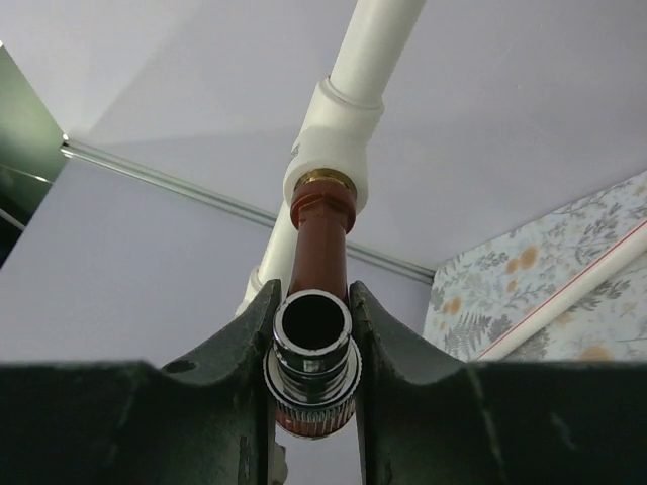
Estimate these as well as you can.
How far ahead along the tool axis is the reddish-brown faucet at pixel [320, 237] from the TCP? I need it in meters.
0.007 m

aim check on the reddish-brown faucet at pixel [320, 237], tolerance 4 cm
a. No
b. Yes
b.

